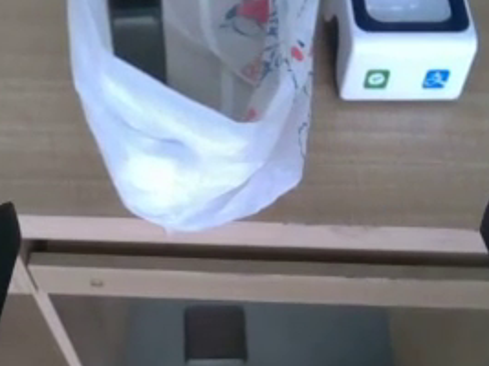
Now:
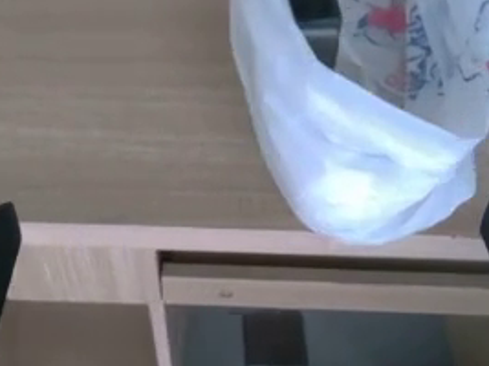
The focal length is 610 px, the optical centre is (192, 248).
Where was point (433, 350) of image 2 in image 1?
[373, 344]
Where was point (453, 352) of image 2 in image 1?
[392, 346]
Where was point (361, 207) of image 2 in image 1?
[169, 193]
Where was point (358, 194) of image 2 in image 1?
[165, 180]
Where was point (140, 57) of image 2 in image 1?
[7, 49]
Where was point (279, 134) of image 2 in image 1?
[94, 121]
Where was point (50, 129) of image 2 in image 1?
out of view
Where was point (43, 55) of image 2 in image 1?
out of view
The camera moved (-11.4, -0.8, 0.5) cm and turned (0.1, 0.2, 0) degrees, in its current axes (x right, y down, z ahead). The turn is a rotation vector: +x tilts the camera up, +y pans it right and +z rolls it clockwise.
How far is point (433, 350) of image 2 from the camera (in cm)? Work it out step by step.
Match in image 1: (373, 344)
Lens distortion: small
Without the rotation = (373, 344) rotated by (-0.1, -0.2, 0) degrees = (371, 345)
Parallax in x = 371 - 433 = -62 px
Pixels from centre = 371 - 192 = 179 px
Depth = (focal length × move right - pixels from centre × move ahead) / parallax = (610 × (-11.4) - 179 × 0.5) / (-62) = (-6954 - 89.5) / (-62) = -7043.5 / (-62) = 113.6 cm
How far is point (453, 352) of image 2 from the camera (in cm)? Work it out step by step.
Match in image 1: (392, 346)
Lens distortion: small
Without the rotation = (392, 346) rotated by (-0.1, -0.2, 0) degrees = (390, 347)
Parallax in x = 390 - 453 = -63 px
Pixels from centre = 390 - 192 = 198 px
Depth = (focal length × move right - pixels from centre × move ahead) / parallax = (610 × (-11.4) - 198 × 0.5) / (-63) = (-6954 - 99) / (-63) = -7053 / (-63) = 112.0 cm
